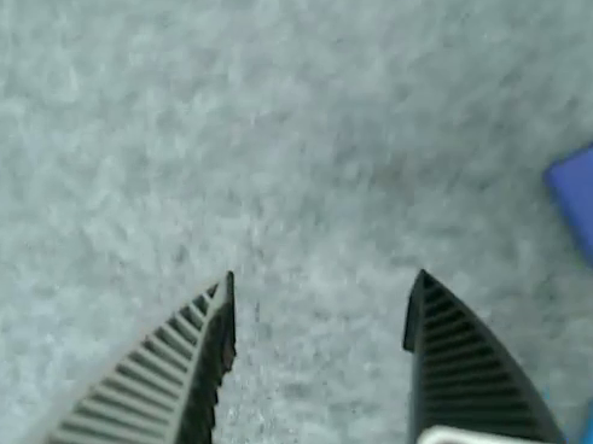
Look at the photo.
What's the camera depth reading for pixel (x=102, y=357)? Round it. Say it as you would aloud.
Twenty-two centimetres.

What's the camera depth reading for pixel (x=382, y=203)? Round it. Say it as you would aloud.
Twenty-two centimetres.

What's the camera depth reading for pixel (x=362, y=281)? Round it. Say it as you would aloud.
Twenty-two centimetres.

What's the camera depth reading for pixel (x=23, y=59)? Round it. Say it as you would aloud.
Twenty-two centimetres.

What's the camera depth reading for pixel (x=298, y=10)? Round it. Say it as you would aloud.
Twenty-two centimetres.

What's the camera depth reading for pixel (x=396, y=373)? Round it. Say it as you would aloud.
Twenty-two centimetres.

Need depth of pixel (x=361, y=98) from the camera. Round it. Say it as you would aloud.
Twenty-two centimetres.

